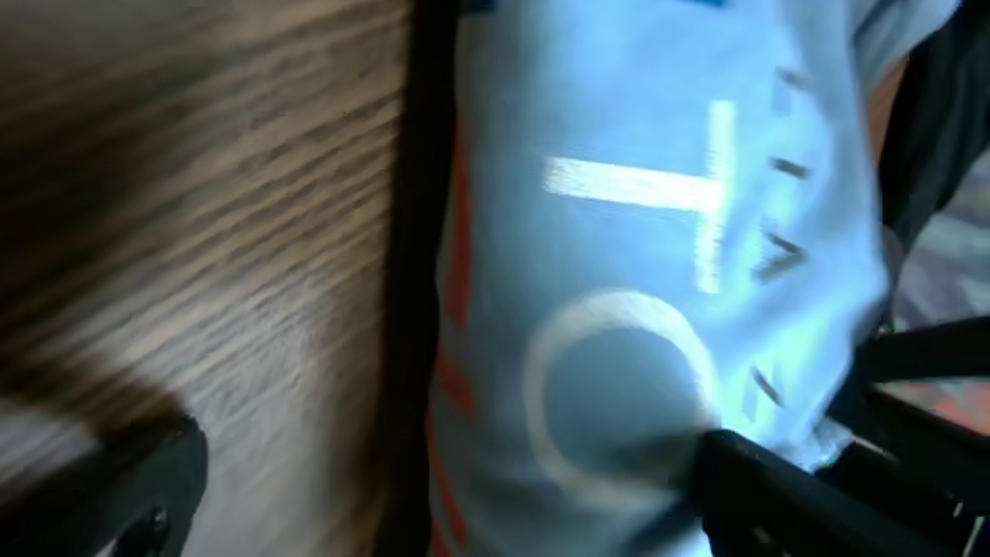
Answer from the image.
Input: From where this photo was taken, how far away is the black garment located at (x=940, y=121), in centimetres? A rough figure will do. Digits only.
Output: 33
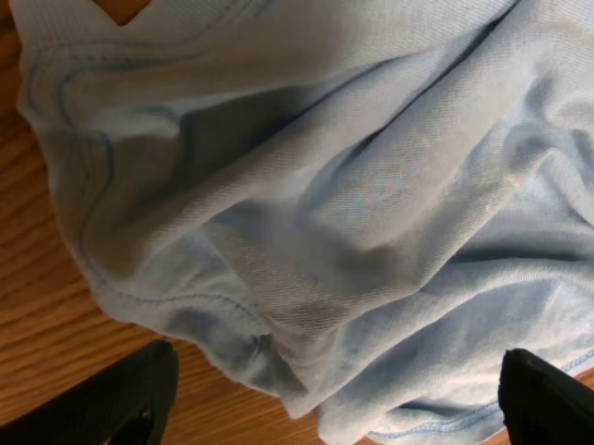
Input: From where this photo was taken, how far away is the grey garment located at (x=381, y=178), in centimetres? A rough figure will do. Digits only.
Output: 14
